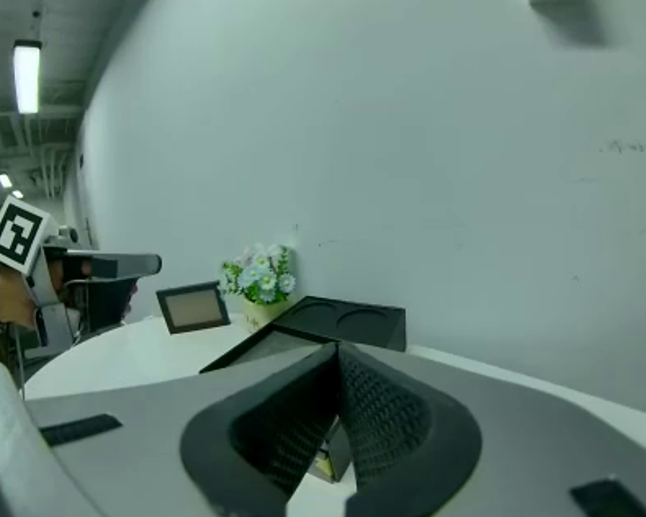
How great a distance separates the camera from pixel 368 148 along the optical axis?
0.382 meters

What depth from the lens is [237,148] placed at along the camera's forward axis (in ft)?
1.817

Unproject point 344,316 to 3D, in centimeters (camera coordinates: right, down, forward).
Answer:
(3.5, 10.0, 42.0)

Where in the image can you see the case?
(347, 319)

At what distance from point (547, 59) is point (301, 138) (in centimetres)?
43.3

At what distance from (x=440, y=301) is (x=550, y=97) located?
35.4cm

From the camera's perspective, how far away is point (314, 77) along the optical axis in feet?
1.288

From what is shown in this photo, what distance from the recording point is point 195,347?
1.669 ft

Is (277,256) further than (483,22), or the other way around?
(277,256)

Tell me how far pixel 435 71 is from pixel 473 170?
0.537 ft

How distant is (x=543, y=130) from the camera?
232 mm

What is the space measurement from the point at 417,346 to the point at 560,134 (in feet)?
1.329

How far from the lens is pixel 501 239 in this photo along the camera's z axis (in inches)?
12.19

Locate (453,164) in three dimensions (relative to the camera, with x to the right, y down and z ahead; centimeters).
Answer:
(19.2, -13.6, 31.7)

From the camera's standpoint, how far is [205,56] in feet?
1.791

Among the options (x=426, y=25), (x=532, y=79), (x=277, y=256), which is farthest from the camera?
(x=277, y=256)

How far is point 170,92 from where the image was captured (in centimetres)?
68.5

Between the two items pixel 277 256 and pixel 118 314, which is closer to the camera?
pixel 118 314
